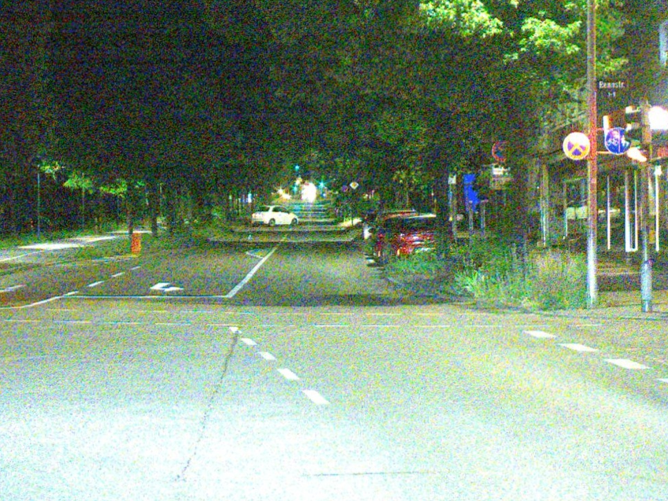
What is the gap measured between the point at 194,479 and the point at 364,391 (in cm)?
727

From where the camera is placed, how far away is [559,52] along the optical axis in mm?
39928

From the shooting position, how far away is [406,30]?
40.5 meters

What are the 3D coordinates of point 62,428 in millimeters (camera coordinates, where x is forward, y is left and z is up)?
(16371, 1884, -1231)

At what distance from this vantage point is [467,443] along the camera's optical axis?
51.7ft

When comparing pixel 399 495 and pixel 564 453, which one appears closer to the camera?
pixel 399 495

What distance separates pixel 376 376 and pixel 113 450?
299 inches

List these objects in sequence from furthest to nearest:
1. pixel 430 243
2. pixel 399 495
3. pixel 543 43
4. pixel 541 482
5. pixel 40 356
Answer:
pixel 430 243
pixel 543 43
pixel 40 356
pixel 541 482
pixel 399 495

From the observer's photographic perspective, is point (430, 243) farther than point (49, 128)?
No

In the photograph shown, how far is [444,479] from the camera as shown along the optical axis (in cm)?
1345

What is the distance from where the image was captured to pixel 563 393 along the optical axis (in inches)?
809

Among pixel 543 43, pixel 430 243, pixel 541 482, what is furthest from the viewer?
pixel 430 243

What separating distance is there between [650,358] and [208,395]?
7.38 meters

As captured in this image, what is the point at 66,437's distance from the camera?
15.7 meters

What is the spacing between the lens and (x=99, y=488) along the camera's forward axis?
12.8 meters

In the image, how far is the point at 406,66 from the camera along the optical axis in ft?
134

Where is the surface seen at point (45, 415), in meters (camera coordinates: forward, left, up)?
(17.44, 2.13, -1.21)

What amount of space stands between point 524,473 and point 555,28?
86.1ft

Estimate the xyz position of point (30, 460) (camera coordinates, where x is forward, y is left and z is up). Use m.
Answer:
(14.40, 1.85, -1.27)

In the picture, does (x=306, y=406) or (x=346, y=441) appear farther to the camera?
(x=306, y=406)

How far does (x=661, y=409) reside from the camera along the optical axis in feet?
61.7

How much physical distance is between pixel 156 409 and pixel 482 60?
22705mm

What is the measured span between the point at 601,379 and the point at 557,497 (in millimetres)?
9630
